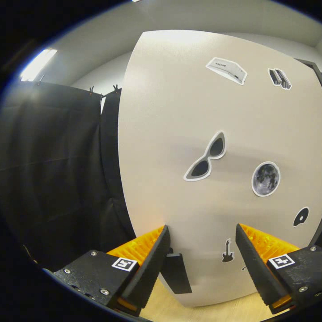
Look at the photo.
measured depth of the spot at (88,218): 0.889 m
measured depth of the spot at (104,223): 0.959 m
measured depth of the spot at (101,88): 1.057 m
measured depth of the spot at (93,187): 0.977 m
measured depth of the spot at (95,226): 0.903 m
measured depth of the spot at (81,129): 0.942 m
